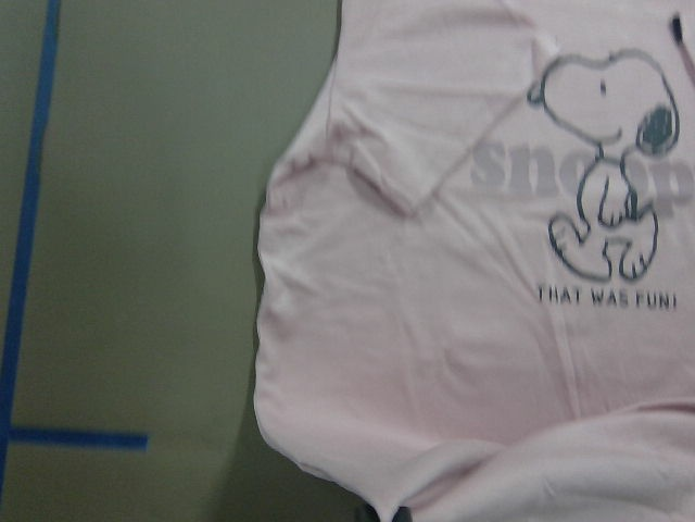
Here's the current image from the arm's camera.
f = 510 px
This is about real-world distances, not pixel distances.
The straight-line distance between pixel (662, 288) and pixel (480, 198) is 159mm.
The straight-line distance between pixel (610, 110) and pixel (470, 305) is 192mm.
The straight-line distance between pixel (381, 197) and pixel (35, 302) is 245mm.
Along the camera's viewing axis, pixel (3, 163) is 338mm out.
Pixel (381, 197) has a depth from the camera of 365mm.
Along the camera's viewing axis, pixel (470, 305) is 366mm out.
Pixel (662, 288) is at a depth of 388mm.
